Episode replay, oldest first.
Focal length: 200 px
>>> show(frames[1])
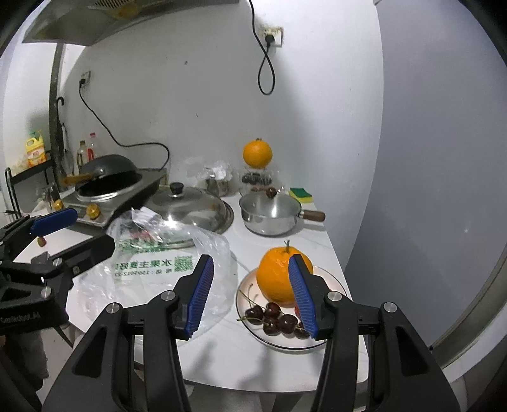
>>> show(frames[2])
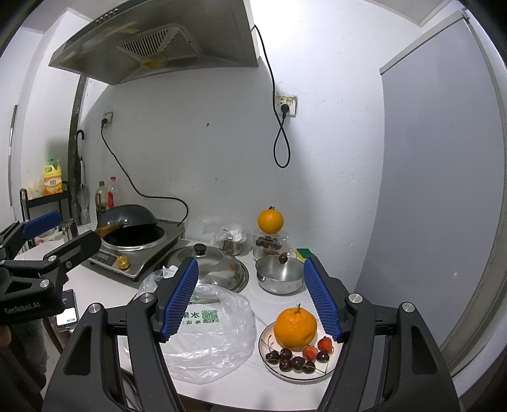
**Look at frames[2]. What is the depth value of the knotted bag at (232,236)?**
It's roughly 735 millimetres from the lens.

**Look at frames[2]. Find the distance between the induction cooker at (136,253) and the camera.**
Roughly 536 millimetres.

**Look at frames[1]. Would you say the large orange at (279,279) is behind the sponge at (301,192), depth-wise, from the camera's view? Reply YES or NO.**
NO.

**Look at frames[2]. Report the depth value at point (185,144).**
818 millimetres.

